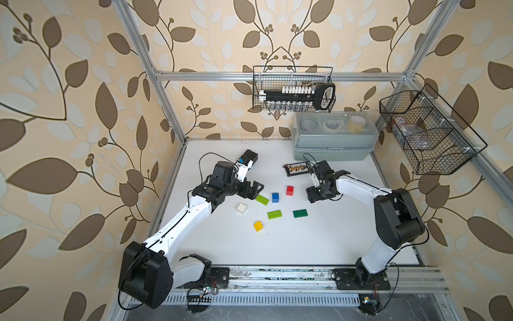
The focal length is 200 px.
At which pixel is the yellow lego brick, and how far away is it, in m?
(258, 224), 0.868 m
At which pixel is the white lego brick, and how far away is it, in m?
(241, 208), 0.904 m
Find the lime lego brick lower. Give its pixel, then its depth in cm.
(274, 214), 91.6 cm
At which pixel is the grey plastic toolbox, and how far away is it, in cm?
(316, 135), 96.0 cm
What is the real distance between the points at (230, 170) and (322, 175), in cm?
35.8
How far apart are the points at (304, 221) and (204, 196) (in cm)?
53.1
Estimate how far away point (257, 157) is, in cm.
112.6
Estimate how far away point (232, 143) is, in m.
1.218
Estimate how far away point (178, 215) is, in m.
0.504
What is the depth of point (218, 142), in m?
1.239
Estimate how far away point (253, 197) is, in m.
0.717
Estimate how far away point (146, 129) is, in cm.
91.6
